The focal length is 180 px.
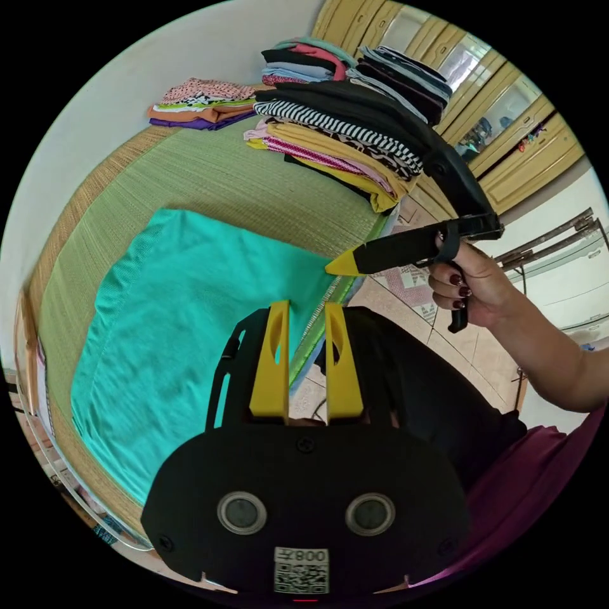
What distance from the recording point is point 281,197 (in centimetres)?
46.3

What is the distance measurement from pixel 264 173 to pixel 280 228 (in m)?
0.24

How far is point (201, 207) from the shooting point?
16.39 inches

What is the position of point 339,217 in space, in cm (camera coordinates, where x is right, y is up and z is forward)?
(9.7, 26.8, 47.7)

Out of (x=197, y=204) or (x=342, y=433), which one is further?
(x=197, y=204)

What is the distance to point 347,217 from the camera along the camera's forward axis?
48.2cm

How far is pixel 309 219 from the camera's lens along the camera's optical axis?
0.46m

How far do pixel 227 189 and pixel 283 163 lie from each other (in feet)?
0.73

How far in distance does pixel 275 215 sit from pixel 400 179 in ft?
1.23

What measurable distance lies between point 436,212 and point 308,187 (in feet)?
6.22

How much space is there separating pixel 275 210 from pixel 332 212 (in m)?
0.17

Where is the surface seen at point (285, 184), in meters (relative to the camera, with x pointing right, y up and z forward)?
(-0.065, 0.386, 0.475)

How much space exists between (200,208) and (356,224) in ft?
1.51

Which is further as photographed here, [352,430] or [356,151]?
[356,151]

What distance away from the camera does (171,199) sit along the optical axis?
16.12 inches

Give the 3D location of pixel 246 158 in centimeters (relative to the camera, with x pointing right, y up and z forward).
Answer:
(-21.5, 54.2, 48.4)

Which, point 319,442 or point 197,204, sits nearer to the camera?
point 319,442

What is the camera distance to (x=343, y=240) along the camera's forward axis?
461 mm

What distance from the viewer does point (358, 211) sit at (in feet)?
1.62

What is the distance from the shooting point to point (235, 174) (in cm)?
46.1

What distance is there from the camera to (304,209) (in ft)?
1.52
